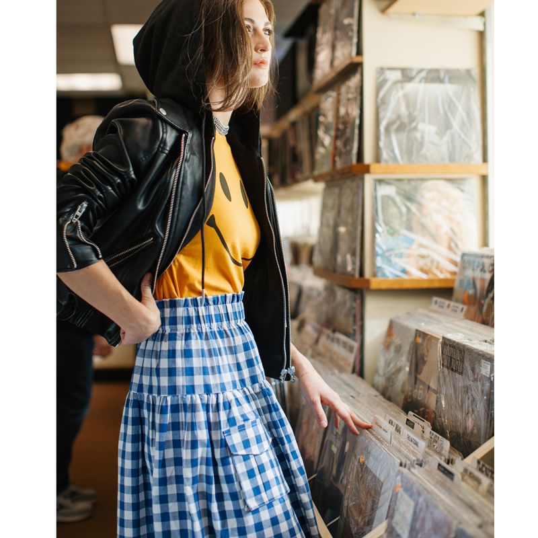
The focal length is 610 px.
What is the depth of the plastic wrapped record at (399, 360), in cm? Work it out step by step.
Endpoints: (410, 313), (394, 404)
Physical span ≈ 28.2 cm
Apparent span = sqrt((410 - 394)^2 + (404 - 313)^2) = 92 px
Depth = focal length * physical span / apparent span = 610 * 28.2 / 92 = 187.0 cm
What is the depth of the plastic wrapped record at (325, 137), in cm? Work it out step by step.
Endpoints: (328, 90), (323, 173)
Physical span ≈ 33.4 cm
Apparent span = sqrt((328 - 323)^2 + (173 - 90)^2) = 83 px
Depth = focal length * physical span / apparent span = 610 * 33.4 / 83 = 245.5 cm
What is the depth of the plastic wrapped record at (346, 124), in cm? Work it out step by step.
Endpoints: (351, 74), (345, 167)
Physical span ≈ 32.5 cm
Apparent span = sqrt((351 - 345)^2 + (167 - 74)^2) = 93 px
Depth = focal length * physical span / apparent span = 610 * 32.5 / 93 = 213.2 cm
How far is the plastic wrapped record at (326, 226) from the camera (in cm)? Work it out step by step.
Endpoints: (333, 182), (322, 269)
Physical span ≈ 34.8 cm
Apparent span = sqrt((333 - 322)^2 + (269 - 182)^2) = 88 px
Depth = focal length * physical span / apparent span = 610 * 34.8 / 88 = 241.2 cm
